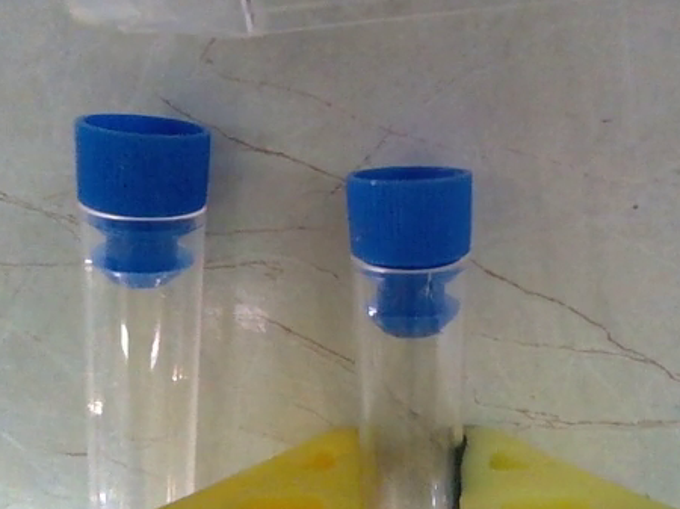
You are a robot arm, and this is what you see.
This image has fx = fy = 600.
Which way, left or right in the camera's view, would the blue lid at <410, 213> move if kicked on the side turned toward the blue-capped tube at <141, 166>?
=> right
Which piece, right or left, would the blue lid at <410, 213> land in if the picture were sliced top to bottom at a point between the blue-capped tube at <141, 166> and the blue lid at <410, 213>?
=> right
